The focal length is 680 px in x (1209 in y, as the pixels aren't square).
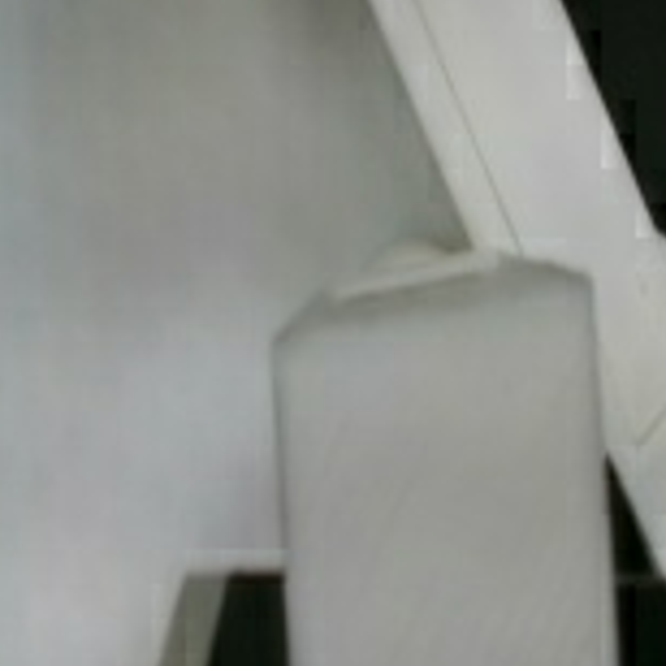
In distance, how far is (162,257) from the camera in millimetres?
157

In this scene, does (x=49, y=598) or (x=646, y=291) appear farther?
(x=49, y=598)

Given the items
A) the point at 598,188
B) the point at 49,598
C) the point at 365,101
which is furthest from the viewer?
the point at 49,598

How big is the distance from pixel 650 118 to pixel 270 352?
88mm

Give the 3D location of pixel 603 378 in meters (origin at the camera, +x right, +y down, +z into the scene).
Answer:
(0.049, 0.005, 0.121)

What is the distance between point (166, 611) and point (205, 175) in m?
0.058

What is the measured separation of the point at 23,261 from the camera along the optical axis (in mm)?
163

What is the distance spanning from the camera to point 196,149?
0.503 feet

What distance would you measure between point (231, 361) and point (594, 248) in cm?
8.0

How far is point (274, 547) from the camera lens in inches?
6.29

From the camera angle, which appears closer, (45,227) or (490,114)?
(490,114)

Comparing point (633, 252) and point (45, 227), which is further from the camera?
point (45, 227)

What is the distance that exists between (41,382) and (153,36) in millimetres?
52

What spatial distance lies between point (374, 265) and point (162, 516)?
0.059 m

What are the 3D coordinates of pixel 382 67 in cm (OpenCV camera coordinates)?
(1.1, -3.2, 14.4)

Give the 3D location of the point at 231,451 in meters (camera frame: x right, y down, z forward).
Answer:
(-0.023, 0.015, 0.159)

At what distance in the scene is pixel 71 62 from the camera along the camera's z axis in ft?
0.511

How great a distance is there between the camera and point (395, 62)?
0.121 metres

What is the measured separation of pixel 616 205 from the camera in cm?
11.7

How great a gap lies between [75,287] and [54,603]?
43mm

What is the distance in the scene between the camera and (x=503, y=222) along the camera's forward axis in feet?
0.397

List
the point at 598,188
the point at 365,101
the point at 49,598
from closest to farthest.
the point at 598,188 → the point at 365,101 → the point at 49,598

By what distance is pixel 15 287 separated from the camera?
164 millimetres
